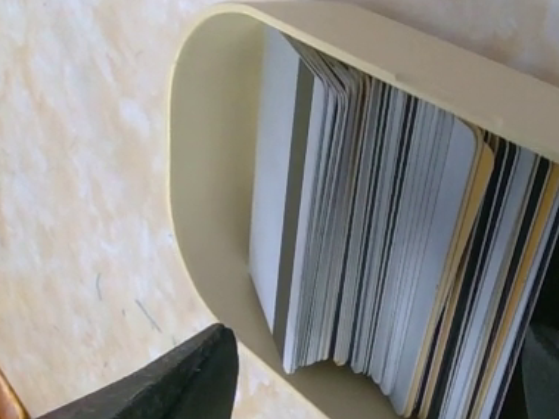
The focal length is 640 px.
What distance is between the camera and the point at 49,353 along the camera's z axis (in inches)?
20.09

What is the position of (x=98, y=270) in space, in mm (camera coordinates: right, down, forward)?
(-102, 36, 389)

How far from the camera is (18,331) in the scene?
0.555m

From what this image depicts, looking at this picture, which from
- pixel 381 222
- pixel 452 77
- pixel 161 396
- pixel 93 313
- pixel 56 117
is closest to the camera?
pixel 161 396

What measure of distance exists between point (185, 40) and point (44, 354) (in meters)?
0.405

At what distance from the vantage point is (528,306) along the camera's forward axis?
0.133 m

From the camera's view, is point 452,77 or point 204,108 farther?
point 204,108

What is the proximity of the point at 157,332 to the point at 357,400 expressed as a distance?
19.6 centimetres

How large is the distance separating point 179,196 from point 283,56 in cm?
6.6

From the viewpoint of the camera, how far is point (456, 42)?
0.538ft

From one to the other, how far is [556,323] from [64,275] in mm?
361

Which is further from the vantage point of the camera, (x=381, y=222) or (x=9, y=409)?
(x=9, y=409)

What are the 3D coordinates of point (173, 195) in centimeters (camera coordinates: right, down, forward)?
(-3.2, -0.4, 20.9)

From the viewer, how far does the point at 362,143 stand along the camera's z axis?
0.146m

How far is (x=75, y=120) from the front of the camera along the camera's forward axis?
356mm

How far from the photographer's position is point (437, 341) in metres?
0.153

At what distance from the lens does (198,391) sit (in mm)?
118

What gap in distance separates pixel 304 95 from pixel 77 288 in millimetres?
312

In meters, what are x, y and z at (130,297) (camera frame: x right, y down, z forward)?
(-0.079, 0.048, 0.367)

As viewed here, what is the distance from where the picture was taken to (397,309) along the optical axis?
15.8cm

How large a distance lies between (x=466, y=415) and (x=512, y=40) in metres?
0.094

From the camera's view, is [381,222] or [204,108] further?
[204,108]

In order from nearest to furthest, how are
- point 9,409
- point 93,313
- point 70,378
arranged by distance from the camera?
1. point 93,313
2. point 70,378
3. point 9,409
